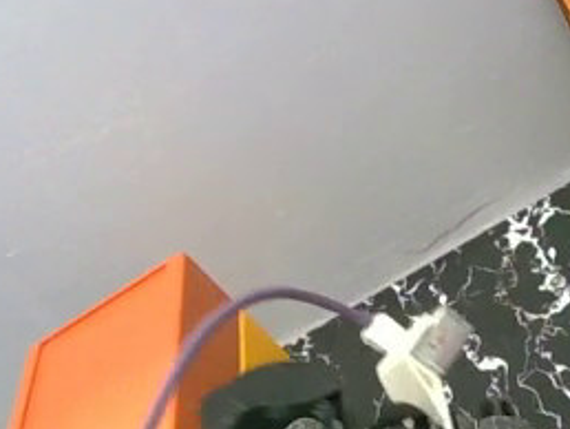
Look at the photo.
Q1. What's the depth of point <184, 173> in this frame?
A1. 86.5 cm

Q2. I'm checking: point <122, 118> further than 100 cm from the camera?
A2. nope

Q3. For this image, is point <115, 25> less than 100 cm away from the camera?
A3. yep

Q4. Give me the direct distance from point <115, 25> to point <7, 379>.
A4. 42.6 cm

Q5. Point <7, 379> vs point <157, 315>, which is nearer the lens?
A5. point <157, 315>

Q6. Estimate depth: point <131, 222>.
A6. 89.3 cm

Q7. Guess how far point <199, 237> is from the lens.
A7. 90.0 cm

